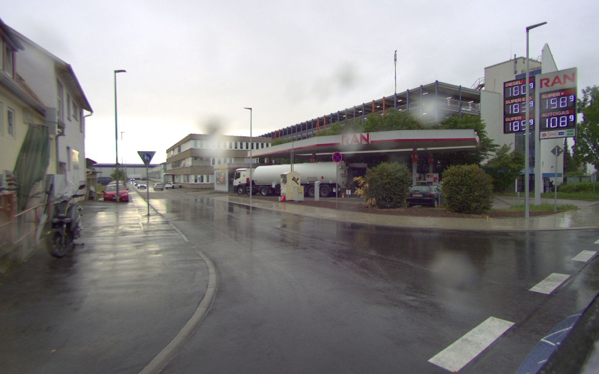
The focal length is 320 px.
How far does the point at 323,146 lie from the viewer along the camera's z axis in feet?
100

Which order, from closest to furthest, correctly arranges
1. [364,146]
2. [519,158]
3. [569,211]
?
[569,211] < [364,146] < [519,158]

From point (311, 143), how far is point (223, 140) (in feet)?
139

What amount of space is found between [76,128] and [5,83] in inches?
618

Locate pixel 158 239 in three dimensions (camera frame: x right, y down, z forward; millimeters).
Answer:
(-3758, 1348, 8510)

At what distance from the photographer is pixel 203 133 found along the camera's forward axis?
217 feet

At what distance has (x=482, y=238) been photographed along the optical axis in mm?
14638

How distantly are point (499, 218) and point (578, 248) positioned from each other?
245 inches

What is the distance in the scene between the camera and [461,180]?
1512 centimetres

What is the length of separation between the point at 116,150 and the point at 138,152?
11.5m

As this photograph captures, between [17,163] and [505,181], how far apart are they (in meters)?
40.2

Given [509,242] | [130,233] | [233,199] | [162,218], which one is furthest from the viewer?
[233,199]

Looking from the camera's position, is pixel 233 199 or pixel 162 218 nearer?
pixel 162 218

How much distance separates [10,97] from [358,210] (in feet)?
46.7

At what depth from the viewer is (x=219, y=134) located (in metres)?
67.9

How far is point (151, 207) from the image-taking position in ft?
64.0

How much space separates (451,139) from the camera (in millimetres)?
25585

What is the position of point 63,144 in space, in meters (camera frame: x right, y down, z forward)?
(-12.37, -2.12, 16.55)

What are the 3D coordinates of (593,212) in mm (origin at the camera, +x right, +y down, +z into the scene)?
(14266, 1204, 15813)

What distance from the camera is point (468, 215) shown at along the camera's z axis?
47.7 ft

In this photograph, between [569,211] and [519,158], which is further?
[519,158]

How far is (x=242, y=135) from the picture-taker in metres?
70.1
